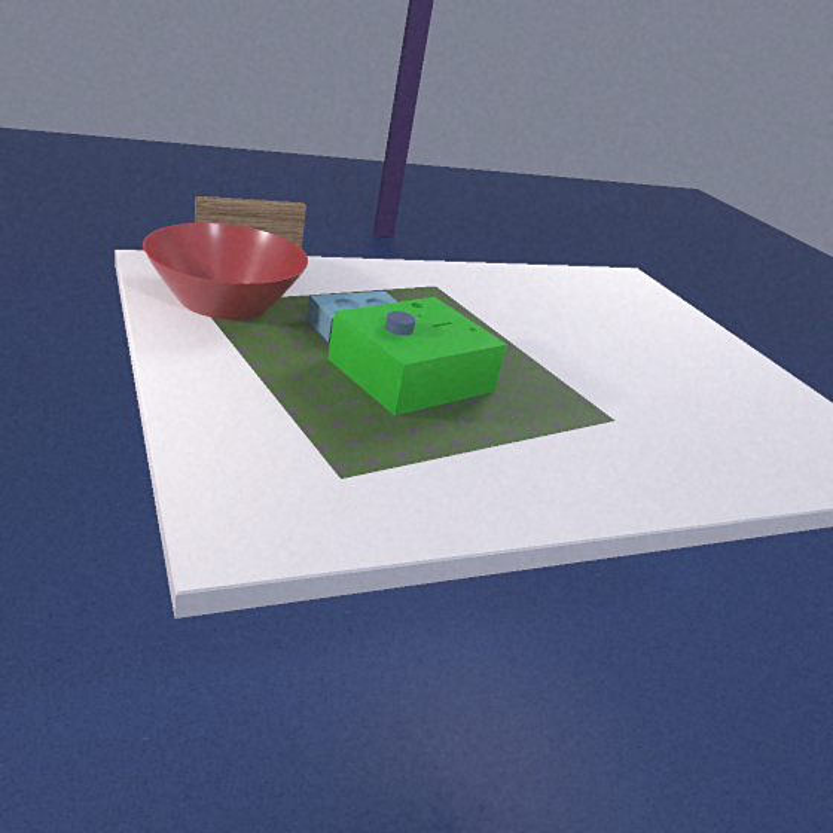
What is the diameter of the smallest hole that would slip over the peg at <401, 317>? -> 3.5cm
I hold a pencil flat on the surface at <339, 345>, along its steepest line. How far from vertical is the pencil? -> 0°
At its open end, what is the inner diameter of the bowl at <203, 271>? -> 20.8cm
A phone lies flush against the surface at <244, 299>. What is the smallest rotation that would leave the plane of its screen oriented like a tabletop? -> 57°
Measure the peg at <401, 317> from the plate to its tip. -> 1.5cm
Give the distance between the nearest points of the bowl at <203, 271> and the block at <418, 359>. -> 9.1cm
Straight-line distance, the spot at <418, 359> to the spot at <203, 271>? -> 40.6cm
